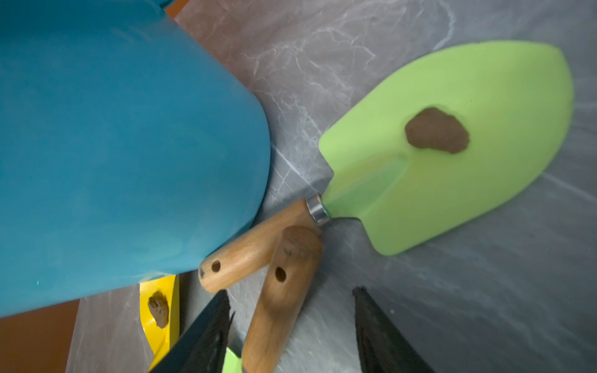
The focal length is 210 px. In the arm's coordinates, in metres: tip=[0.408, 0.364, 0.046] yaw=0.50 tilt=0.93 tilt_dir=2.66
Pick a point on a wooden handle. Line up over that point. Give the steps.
Wooden handle: at (274, 291)
Where the gripper would land: (299, 299)
Offset right in the picture ≈ -0.009 m
Offset up in the picture ≈ 0.004 m
Picture right, in the arm's axes = (cos(yaw), sin(yaw)) = (cos(0.50), sin(0.50)) = (0.878, 0.479)
Picture up, in the arm's axes = (-sin(yaw), cos(yaw)) = (-0.479, 0.878)
Move = offset right · picture right + offset up · picture up = -0.009 · (0.878, 0.479) + 0.004 · (-0.479, 0.878) = (-0.010, -0.001) m
Target = tip + move = (0.408, 0.364) + (-0.010, -0.001) = (0.398, 0.363) m
Length of the move = √((-0.010)² + (-0.001)²) = 0.010 m
Lined up already (within 0.02 m)? 0.010 < 0.02, so yes
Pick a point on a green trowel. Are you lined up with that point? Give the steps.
Green trowel: at (233, 361)
Where the gripper would land: (299, 299)
Offset right in the picture ≈ -0.068 m
Offset up in the picture ≈ -0.048 m
Picture right, in the arm's axes = (cos(yaw), sin(yaw)) = (cos(0.50), sin(0.50)) = (0.878, 0.479)
Picture up, in the arm's axes = (-sin(yaw), cos(yaw)) = (-0.479, 0.878)
Move = offset right · picture right + offset up · picture up = -0.068 · (0.878, 0.479) + (-0.048) · (-0.479, 0.878) = (-0.037, -0.075) m
Target = tip + move = (0.408, 0.364) + (-0.037, -0.075) = (0.371, 0.289) m
Length of the move = √((-0.037)² + (-0.075)²) = 0.084 m
Lined up (within 0.02 m)? 0.084 ≥ 0.02, so no
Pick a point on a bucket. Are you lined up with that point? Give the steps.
Bucket: at (113, 145)
Where the gripper would land: (299, 299)
Offset right in the picture ≈ -0.032 m
Offset up in the picture ≈ 0.055 m
Picture right, in the arm's axes = (cos(yaw), sin(yaw)) = (cos(0.50), sin(0.50)) = (0.878, 0.479)
Picture up, in the arm's axes = (-sin(yaw), cos(yaw)) = (-0.479, 0.878)
Move = offset right · picture right + offset up · picture up = -0.032 · (0.878, 0.479) + 0.055 · (-0.479, 0.878) = (-0.054, 0.033) m
Target = tip + move = (0.408, 0.364) + (-0.054, 0.033) = (0.354, 0.397) m
Length of the move = √((-0.054)² + 0.033²) = 0.063 m
Lined up (within 0.02 m)? 0.063 ≥ 0.02, so no
